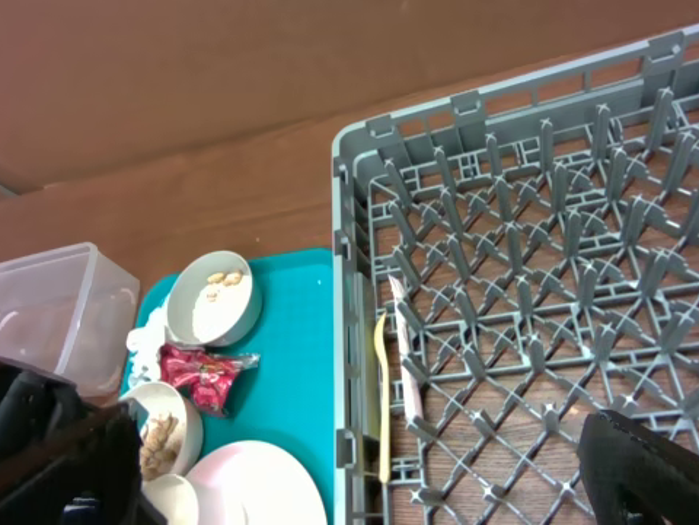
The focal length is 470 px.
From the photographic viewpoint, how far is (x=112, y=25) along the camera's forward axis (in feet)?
1.953

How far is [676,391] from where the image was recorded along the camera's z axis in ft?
1.244

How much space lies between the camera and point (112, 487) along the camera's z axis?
87 mm

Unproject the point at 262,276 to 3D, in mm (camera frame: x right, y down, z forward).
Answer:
(-110, 18, 606)

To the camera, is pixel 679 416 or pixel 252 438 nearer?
pixel 679 416

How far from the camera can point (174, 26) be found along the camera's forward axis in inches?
23.26

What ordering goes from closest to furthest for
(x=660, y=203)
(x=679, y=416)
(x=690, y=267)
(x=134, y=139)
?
(x=679, y=416) → (x=690, y=267) → (x=660, y=203) → (x=134, y=139)

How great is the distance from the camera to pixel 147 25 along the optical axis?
59.2 centimetres

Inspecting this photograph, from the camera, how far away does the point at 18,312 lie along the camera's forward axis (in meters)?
0.759

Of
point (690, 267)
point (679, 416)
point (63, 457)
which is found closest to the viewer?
point (63, 457)

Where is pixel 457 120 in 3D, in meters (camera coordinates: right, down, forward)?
(0.119, -0.155, 0.512)

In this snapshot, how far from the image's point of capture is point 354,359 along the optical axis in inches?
16.81

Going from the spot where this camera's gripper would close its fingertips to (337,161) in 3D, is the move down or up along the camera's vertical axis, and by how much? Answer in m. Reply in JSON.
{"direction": "up", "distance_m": 0.145}

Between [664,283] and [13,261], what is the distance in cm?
78.9

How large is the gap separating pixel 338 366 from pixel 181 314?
272mm

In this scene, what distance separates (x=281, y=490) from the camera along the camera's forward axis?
1.513 ft

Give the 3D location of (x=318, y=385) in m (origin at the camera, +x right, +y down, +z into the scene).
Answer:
(-0.033, 0.132, 0.508)

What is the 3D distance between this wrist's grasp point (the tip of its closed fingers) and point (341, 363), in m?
0.313

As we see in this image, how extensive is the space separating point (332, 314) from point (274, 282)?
9.8 centimetres

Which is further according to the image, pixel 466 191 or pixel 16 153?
pixel 16 153

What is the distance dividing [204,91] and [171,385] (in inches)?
16.27

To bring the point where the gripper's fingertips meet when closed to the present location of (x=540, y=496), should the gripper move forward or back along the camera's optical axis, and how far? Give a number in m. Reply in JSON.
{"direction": "forward", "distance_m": 0.290}

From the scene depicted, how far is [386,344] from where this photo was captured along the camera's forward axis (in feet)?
1.593

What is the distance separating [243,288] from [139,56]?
345 millimetres

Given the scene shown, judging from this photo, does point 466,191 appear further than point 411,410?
Yes

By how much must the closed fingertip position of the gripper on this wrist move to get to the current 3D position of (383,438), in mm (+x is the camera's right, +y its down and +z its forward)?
(29, 123, 329)

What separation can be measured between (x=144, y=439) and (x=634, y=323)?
1.733ft
